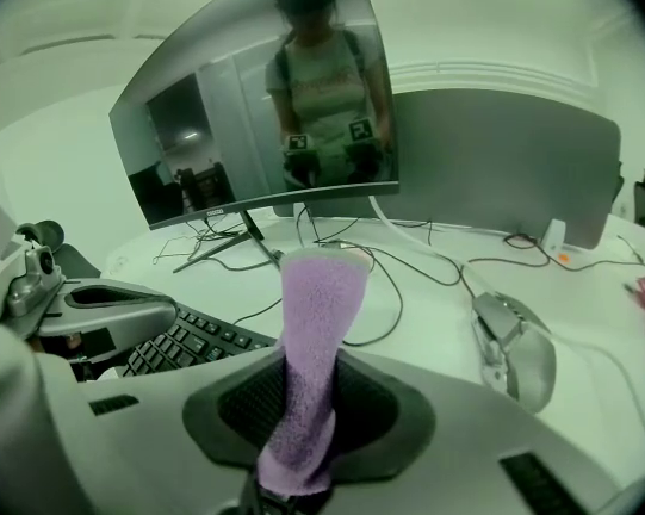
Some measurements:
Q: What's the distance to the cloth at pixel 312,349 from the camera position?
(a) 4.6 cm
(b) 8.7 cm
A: b
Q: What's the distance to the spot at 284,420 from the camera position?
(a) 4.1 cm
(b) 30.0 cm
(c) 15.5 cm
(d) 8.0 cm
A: d
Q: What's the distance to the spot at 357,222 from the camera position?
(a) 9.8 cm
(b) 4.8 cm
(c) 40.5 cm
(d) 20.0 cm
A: c
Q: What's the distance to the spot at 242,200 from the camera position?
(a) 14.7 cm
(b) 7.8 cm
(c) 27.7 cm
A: c
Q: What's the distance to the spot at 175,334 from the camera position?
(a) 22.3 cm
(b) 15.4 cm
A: b
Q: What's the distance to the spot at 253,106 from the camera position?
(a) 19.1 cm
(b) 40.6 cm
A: a
